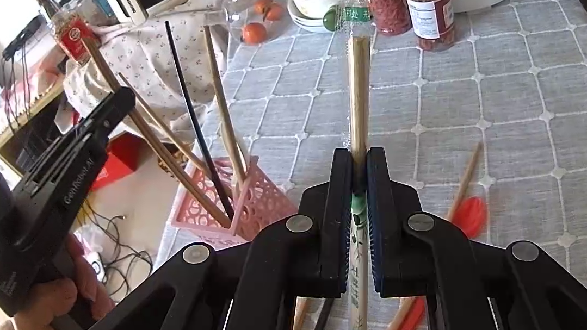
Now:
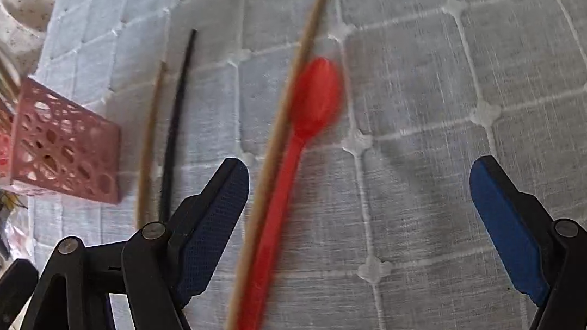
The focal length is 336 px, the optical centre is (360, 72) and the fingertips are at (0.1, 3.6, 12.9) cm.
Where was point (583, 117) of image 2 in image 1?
out of view
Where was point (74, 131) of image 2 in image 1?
[273, 208]
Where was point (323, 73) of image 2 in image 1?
[476, 206]
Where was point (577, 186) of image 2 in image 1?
out of view
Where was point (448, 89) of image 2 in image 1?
[547, 224]
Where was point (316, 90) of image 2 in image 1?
[470, 216]
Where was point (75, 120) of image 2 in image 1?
[275, 200]
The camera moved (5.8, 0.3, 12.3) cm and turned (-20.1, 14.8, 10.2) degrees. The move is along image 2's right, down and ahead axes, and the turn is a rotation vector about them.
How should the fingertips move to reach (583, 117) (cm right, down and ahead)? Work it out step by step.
Match in image 1: out of view, so can't triangulate
Depth by eye ≈ 15.5 cm
Right of the camera ≈ 12.3 cm
Down from the camera ≈ 2.5 cm
From the fingertips = (right, down, depth) - fingertips = (12.3, 2.5, 15.5) - (0.1, 3.6, 12.9) = (12.2, -1.1, 2.6) cm
Between the fingers? no
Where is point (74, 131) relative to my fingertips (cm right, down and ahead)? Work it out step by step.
Match in image 1: (273, 208)
Lens distortion: too large to triangulate
Depth by eye ≈ 16.8 cm
Right of the camera ≈ -20.0 cm
Down from the camera ≈ 4.1 cm
From the fingertips = (right, down, depth) - fingertips = (-20.0, 4.1, 16.8) - (0.1, 3.6, 12.9) = (-20.1, 0.5, 3.9) cm
Between the fingers? no
